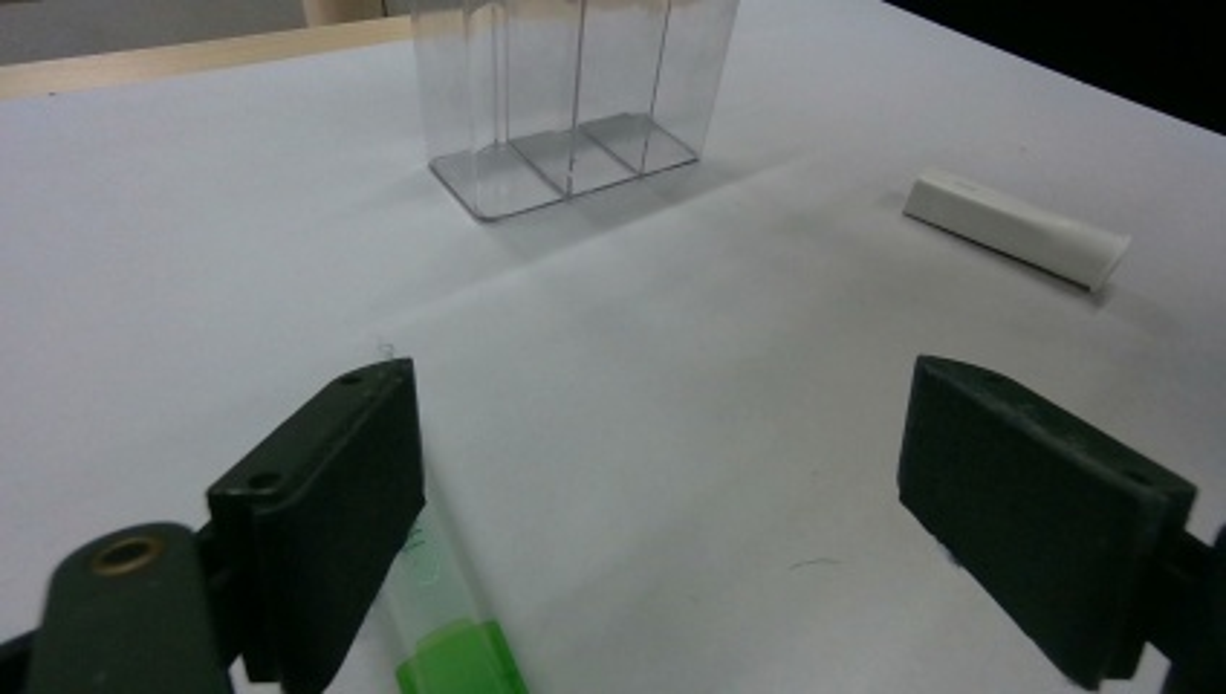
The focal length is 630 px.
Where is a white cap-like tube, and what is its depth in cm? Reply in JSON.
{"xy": [1016, 229], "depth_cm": 28.0}
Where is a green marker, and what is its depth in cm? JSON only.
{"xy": [446, 646], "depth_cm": 13.6}
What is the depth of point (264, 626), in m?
0.06
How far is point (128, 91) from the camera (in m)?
0.31
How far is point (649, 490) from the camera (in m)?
0.18
